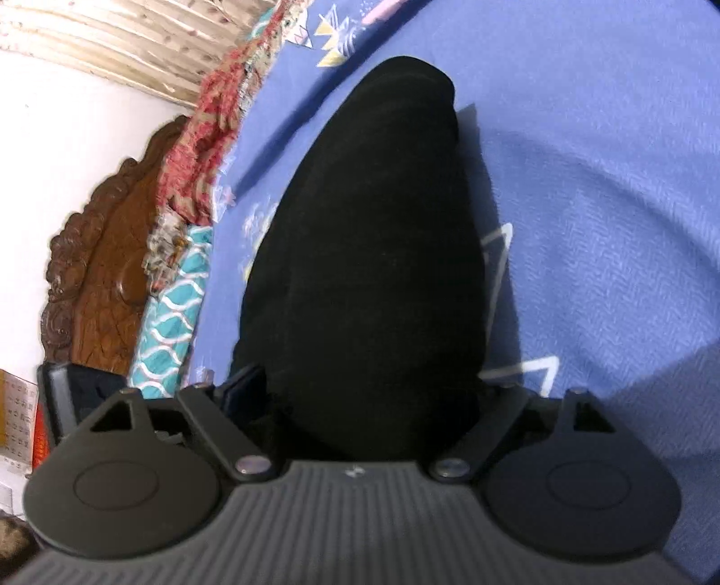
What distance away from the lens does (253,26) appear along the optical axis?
93.0 centimetres

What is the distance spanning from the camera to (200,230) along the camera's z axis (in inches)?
34.00

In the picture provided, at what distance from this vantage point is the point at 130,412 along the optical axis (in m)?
0.067

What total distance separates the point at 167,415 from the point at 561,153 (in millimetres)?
166

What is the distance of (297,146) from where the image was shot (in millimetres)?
459

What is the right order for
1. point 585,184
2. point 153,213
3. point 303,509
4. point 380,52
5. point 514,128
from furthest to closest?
point 153,213, point 380,52, point 514,128, point 585,184, point 303,509

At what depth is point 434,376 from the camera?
8.8 cm

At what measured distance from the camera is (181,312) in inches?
30.04

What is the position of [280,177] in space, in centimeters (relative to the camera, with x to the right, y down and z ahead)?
(-10.9, -15.5, 48.4)

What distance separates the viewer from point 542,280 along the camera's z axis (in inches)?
4.16

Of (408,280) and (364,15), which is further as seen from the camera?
(364,15)

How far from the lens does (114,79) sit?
958 millimetres

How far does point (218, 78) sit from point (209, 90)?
0.065 m

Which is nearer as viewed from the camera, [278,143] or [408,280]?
[408,280]

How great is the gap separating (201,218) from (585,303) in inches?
37.88

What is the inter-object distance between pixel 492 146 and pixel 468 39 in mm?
117

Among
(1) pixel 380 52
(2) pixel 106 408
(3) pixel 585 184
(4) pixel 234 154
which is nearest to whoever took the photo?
(2) pixel 106 408

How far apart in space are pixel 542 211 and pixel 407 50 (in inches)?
9.55

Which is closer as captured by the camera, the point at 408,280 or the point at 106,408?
the point at 106,408

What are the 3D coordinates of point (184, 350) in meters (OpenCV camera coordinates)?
(-0.411, 0.183, 0.723)

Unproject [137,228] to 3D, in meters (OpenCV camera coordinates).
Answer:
(-0.720, -0.166, 0.931)

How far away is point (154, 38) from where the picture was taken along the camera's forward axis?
874 mm

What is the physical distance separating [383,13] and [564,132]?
31.0cm
